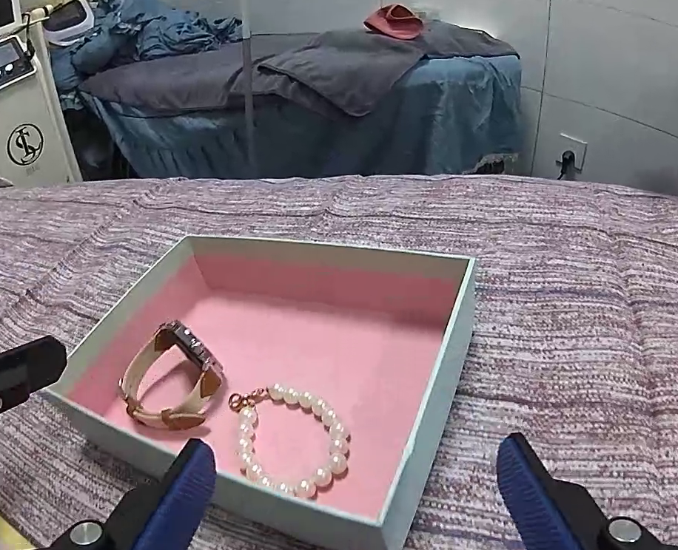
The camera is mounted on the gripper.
What distance separates the white floor-standing machine at (x=4, y=97) from the camera?
~102.9 centimeters
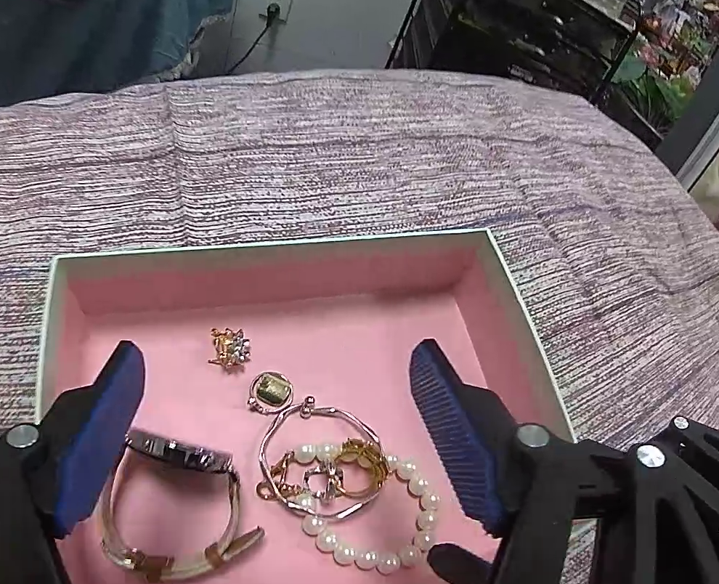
What distance separates the small gold brooch at (x=231, y=349) from the camera?
~18.5 centimeters
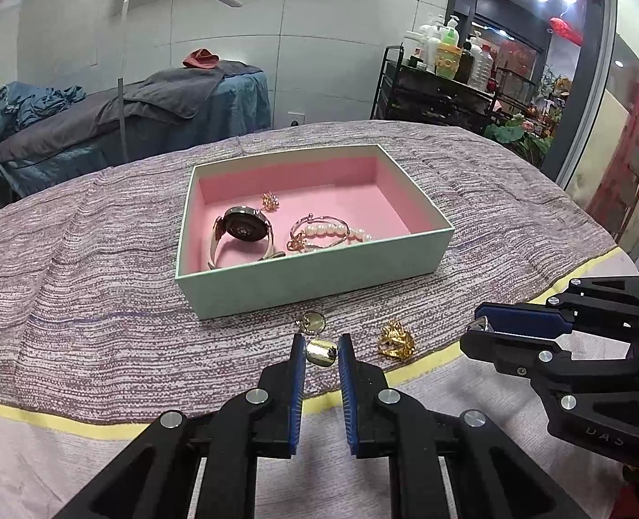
What distance separates the watch at (x=241, y=235) from the camera?
~23.4 centimeters
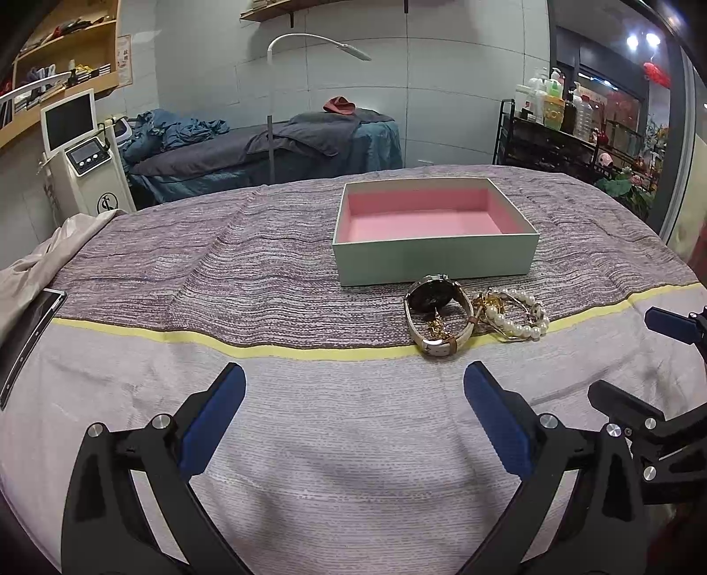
What distance separates the box at (x=435, y=261) from the camera?
~23.5 centimeters
